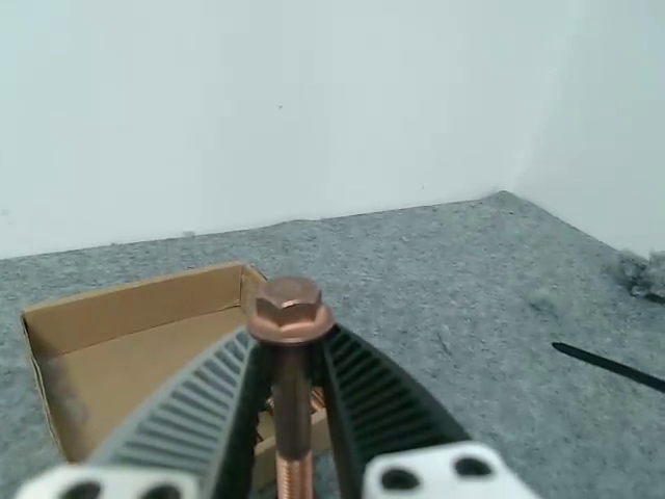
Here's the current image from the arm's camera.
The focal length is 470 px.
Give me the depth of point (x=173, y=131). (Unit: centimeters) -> 43.0 centimeters
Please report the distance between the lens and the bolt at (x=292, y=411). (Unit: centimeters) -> 12.3 centimeters
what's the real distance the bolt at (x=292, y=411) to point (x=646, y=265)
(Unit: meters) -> 0.539 meters
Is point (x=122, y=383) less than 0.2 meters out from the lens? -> no
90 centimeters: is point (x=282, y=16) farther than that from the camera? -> no
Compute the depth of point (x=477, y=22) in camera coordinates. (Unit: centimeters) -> 54.0 centimeters
